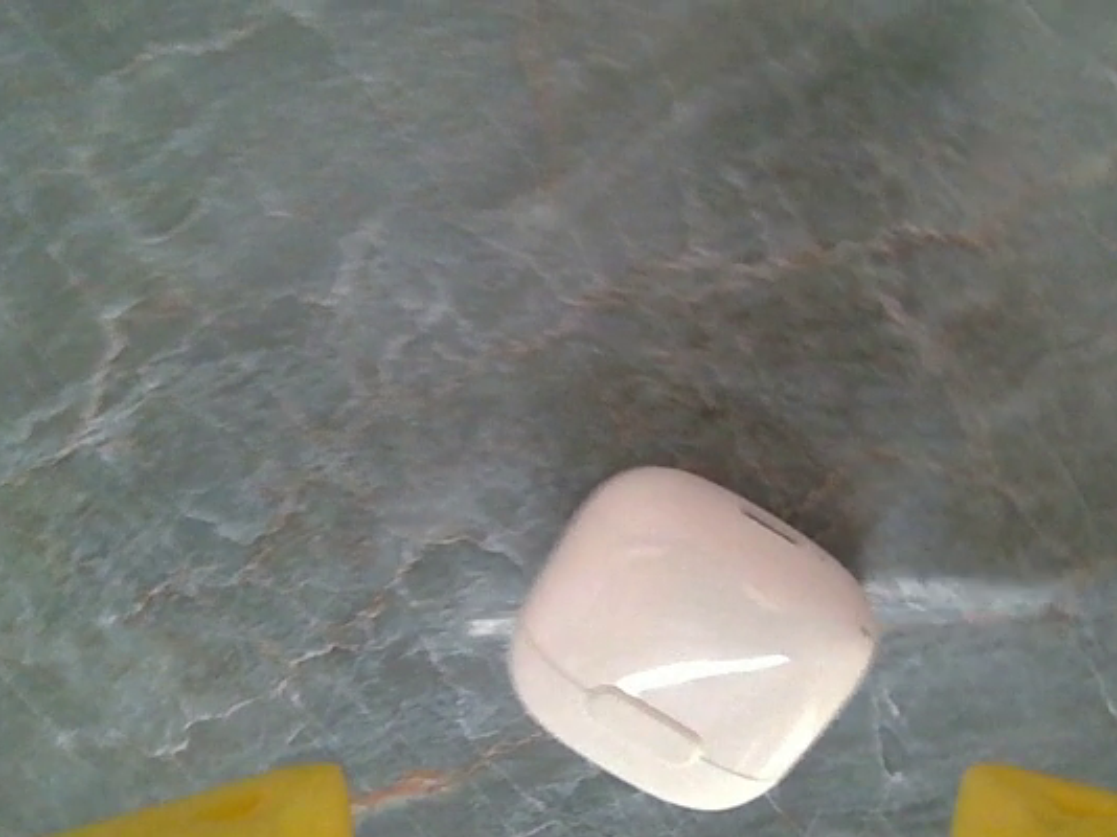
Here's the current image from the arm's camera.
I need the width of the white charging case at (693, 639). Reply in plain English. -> The physical width of the white charging case at (693, 639) comes out to 4.4 centimeters.
